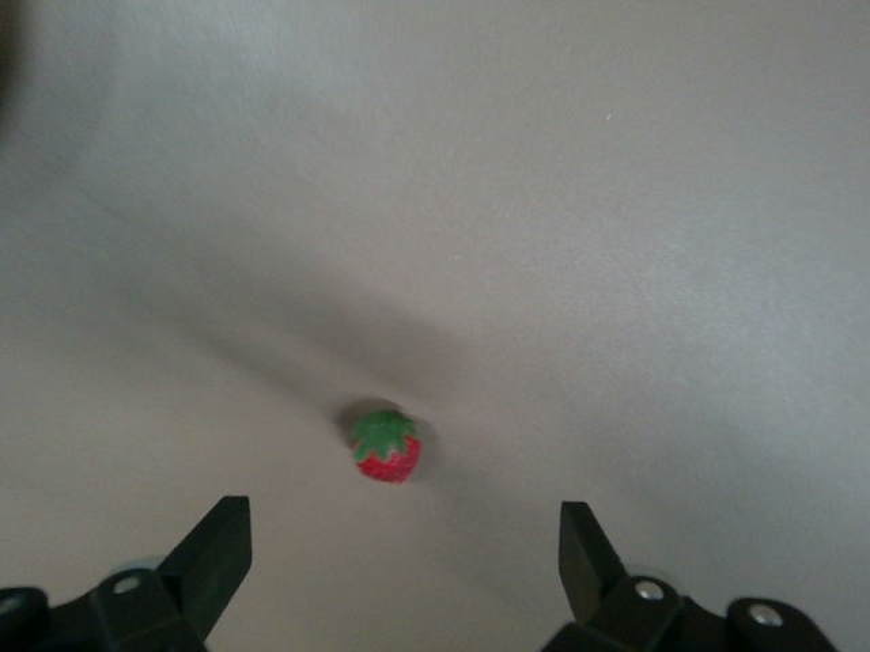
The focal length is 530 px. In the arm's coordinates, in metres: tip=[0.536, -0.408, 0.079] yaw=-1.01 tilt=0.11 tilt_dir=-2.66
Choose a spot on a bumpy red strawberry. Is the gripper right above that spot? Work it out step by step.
Bumpy red strawberry: at (385, 435)
Where the gripper would land: (417, 435)
Gap right in the picture ~ -0.014 m
Gap up in the picture ~ 0.003 m
Picture right, in the arm's axes = (cos(yaw), sin(yaw)) = (cos(-1.01), sin(-1.01)) = (0.532, -0.847)
Picture up, in the arm's axes = (-sin(yaw), cos(yaw)) = (0.847, 0.532)
Move = gap right * picture right + gap up * picture up = -0.014 * (0.532, -0.847) + 0.003 * (0.847, 0.532) = (-0.005, 0.013) m
New position = tip + move = (0.536, -0.408) + (-0.005, 0.013) = (0.531, -0.395) m
Length of the move = sqrt((-0.005)**2 + 0.013**2) = 0.014 m
Lined up (within 0.02 m)? 0.014 < 0.02, so yes
